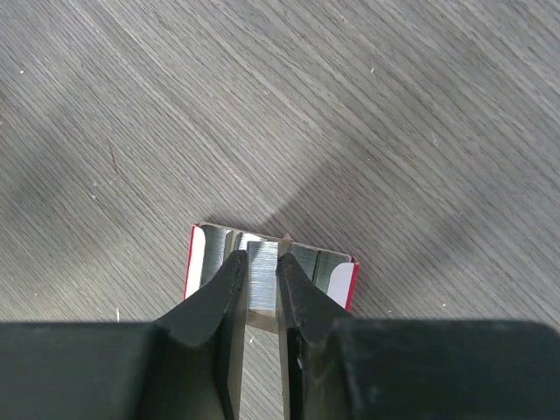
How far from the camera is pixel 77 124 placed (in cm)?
18.2

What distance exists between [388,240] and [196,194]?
0.086 m

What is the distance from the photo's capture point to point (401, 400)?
3.0 centimetres

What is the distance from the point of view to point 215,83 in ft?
0.530

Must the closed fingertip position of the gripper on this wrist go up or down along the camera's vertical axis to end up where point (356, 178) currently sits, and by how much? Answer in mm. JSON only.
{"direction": "up", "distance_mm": 33}

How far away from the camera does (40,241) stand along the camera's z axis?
0.199 metres

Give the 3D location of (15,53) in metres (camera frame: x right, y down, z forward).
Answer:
(-0.132, -0.078, 0.184)

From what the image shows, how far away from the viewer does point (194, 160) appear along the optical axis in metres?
0.169

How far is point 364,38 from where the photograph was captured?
0.145 metres

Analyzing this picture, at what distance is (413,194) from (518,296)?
55 mm

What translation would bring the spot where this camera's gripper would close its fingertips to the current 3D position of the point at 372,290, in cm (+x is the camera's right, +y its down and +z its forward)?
(4.6, 1.4, 1.0)

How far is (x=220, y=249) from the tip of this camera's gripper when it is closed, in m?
0.023

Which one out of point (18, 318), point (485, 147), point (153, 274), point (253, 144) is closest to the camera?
point (485, 147)

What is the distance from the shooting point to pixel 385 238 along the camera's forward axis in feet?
0.506

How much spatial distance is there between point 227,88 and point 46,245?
130 mm

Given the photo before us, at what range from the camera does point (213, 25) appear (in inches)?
6.22

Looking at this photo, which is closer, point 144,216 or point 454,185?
point 454,185

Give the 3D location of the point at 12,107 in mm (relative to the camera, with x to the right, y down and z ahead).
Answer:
(-138, -53, 189)

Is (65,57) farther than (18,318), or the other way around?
(18,318)

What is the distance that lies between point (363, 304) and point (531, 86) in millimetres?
102

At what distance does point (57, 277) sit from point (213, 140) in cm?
11.9

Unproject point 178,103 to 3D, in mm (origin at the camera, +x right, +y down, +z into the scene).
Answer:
(-45, -47, 167)

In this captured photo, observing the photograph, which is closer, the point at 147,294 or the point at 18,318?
the point at 147,294

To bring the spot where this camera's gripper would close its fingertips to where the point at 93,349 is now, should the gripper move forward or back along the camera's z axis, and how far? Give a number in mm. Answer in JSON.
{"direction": "back", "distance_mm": 117}

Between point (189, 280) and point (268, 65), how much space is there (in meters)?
0.099

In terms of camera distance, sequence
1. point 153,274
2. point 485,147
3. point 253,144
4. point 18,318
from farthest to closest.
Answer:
point 18,318 > point 153,274 > point 253,144 > point 485,147

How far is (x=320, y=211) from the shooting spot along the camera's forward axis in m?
0.159
